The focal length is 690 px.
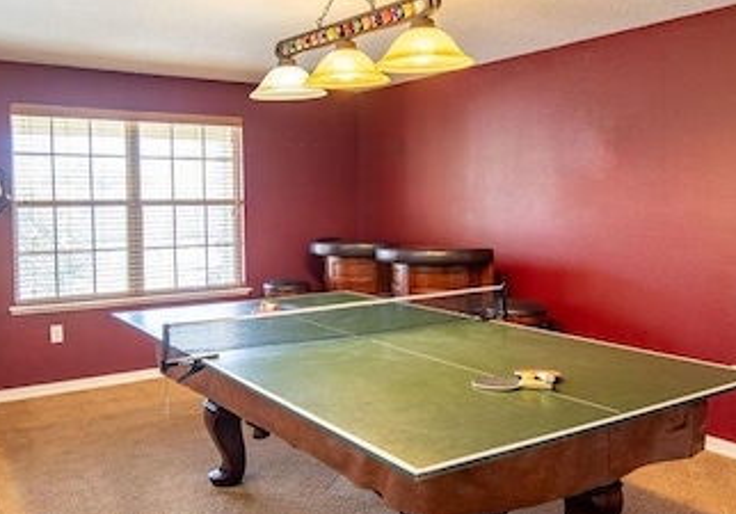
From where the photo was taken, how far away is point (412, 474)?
57.9 inches

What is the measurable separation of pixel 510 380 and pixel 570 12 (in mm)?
2302

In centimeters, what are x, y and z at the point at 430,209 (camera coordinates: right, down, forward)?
(47, -38, 542)

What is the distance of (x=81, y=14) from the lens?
3436 mm

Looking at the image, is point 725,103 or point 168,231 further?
point 168,231

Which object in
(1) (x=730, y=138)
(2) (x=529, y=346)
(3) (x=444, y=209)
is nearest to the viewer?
(2) (x=529, y=346)

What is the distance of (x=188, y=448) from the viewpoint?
141 inches

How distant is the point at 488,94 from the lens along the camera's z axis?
4894 millimetres

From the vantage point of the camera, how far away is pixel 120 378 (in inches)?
191

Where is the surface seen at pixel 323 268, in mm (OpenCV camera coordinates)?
(-375, 86, 5614)

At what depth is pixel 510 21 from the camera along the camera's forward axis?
3804 mm

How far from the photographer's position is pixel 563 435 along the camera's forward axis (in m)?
1.72

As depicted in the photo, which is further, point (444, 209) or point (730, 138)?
point (444, 209)

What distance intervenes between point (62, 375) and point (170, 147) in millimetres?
1797

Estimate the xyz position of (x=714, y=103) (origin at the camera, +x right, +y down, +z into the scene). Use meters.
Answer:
(1.78, -0.80, 3.71)

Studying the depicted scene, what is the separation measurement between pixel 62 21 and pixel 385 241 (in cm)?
313

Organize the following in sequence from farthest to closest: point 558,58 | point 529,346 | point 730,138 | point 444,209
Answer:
point 444,209 > point 558,58 > point 730,138 > point 529,346

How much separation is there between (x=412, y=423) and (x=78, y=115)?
3.79m

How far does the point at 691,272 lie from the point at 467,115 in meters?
1.91

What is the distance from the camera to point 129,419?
405cm

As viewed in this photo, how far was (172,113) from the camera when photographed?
4.99m

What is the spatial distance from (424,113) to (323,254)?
1.36m

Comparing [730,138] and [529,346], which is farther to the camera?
[730,138]
